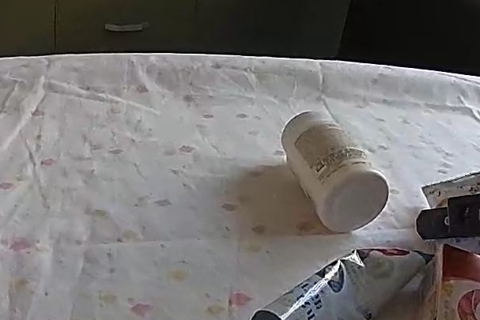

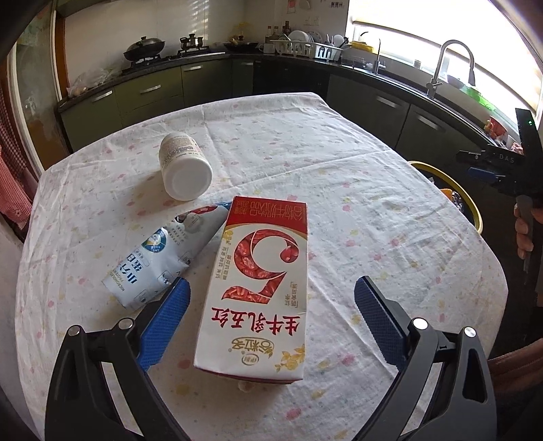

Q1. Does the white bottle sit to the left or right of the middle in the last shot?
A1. left

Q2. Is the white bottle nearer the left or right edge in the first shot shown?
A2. right

